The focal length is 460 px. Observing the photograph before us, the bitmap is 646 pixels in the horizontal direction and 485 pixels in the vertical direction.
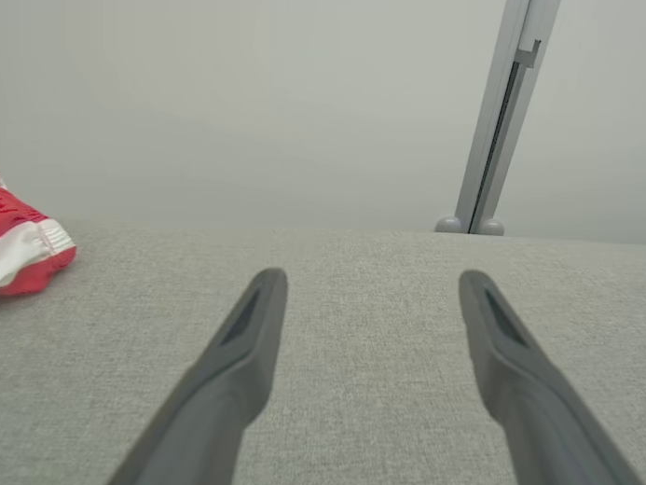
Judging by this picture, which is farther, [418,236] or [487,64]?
[487,64]

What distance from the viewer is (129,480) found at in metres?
0.062

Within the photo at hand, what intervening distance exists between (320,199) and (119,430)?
50.6cm

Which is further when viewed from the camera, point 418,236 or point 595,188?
point 595,188

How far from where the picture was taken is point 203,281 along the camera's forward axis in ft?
0.993

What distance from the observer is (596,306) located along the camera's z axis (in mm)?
290

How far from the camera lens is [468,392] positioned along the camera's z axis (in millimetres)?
218

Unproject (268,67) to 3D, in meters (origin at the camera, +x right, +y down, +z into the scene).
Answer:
(-0.067, -0.220, 0.590)

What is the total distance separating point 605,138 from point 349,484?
653 millimetres

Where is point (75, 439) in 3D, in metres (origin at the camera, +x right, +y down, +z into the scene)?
(-0.100, 0.081, 0.197)

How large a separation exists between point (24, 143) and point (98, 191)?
0.337 ft

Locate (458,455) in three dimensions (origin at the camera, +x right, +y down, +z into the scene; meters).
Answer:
(0.058, 0.092, 0.188)

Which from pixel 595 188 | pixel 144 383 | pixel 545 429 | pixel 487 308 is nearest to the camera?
pixel 545 429

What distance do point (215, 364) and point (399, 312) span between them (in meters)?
0.205

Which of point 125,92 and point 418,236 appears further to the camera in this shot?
point 125,92

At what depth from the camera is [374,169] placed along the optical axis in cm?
65.5

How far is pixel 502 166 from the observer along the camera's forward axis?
0.654 m

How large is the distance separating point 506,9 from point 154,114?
46.8 centimetres

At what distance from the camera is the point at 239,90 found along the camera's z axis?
1.985 ft

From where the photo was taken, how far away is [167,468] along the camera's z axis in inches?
2.53

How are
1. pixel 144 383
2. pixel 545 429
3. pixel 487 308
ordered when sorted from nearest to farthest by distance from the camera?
pixel 545 429 → pixel 487 308 → pixel 144 383

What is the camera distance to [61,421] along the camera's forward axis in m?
0.204
